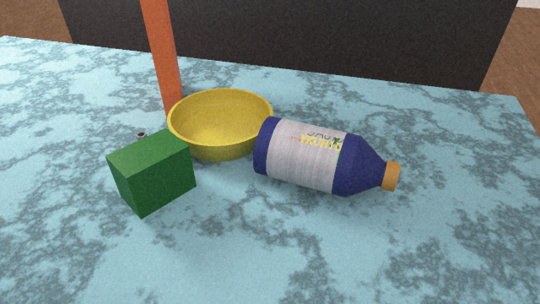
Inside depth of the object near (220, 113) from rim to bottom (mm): 25
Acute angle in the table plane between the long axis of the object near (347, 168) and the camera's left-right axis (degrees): 22
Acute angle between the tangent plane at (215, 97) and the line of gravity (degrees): 13
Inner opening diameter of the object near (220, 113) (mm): 125
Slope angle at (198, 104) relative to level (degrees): 73
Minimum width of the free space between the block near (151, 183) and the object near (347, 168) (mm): 64
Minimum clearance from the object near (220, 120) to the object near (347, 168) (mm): 10
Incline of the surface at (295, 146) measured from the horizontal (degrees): 39
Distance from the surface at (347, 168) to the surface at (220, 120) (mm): 208
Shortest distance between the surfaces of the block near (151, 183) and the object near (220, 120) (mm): 15
